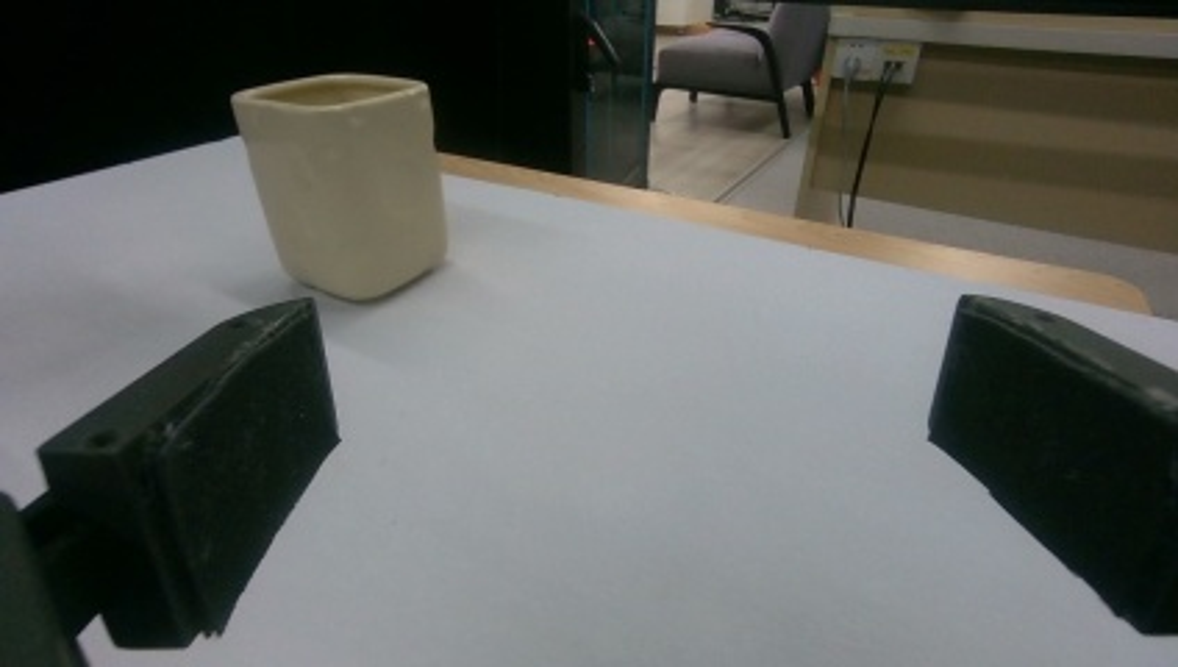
A gripper closing on the cup needs an opening of about 3.8 inches.
